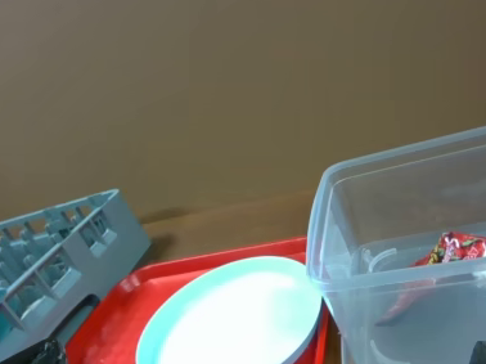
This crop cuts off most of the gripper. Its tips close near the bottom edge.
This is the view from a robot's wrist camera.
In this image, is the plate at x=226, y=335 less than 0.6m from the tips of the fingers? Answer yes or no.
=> Yes.
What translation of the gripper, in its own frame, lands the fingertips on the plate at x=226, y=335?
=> Left 0.040m, down 0.204m and forward 0.238m.
